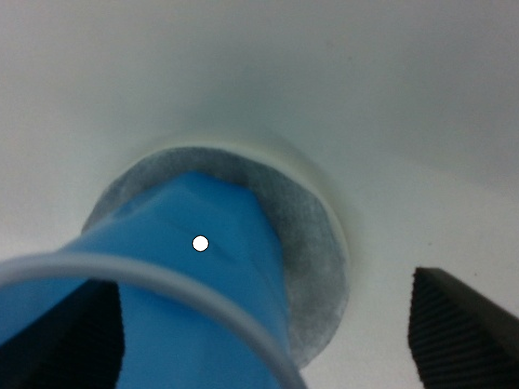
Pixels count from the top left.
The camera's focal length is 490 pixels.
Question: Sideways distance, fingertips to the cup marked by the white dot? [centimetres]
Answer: left 2.0 centimetres

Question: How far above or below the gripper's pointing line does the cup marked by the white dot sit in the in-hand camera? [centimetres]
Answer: up 1.0 centimetres

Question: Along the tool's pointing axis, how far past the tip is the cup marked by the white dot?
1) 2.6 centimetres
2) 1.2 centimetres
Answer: 1

